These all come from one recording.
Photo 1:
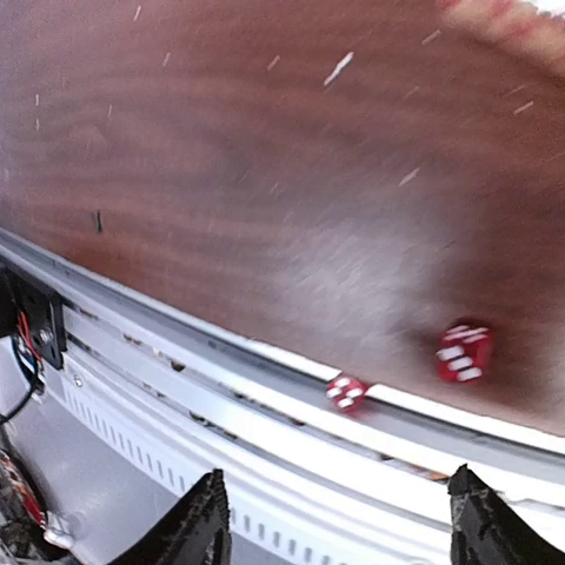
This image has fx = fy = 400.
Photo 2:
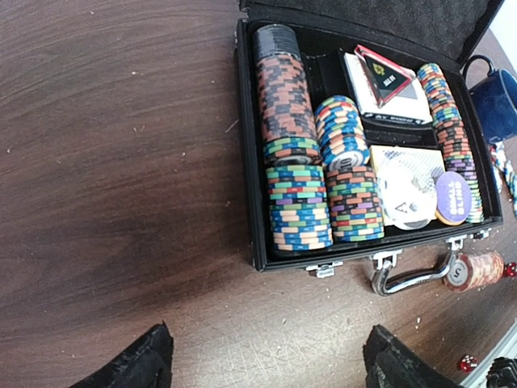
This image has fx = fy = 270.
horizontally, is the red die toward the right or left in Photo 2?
right
